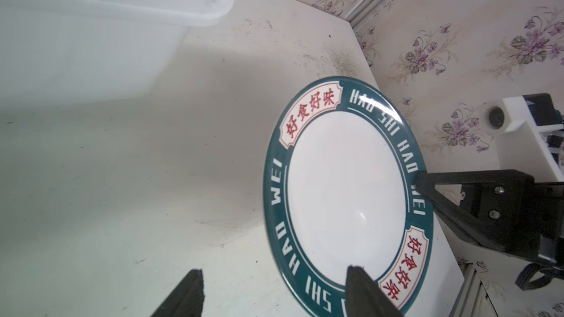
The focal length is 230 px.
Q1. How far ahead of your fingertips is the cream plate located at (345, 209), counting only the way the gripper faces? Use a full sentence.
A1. Ignoring sideways offset, the cream plate located at (345, 209) is ahead of the fingertips along the tool axis by 0.085 m.

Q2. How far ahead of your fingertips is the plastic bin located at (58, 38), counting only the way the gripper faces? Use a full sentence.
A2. Ignoring sideways offset, the plastic bin located at (58, 38) is ahead of the fingertips along the tool axis by 0.075 m.

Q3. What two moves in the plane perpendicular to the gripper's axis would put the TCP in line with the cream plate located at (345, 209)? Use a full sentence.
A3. Aligning the claw with the cream plate located at (345, 209) in the gripper's own frame takes 0.054 m right and 0.038 m down.

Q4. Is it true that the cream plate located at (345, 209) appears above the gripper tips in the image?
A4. Yes.

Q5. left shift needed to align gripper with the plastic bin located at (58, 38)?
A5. yes

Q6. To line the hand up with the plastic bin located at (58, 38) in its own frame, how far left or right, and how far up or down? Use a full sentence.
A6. The alignment correction needed for the plastic bin located at (58, 38) in the end effector's frame is 0.119 m left and 0.081 m up.

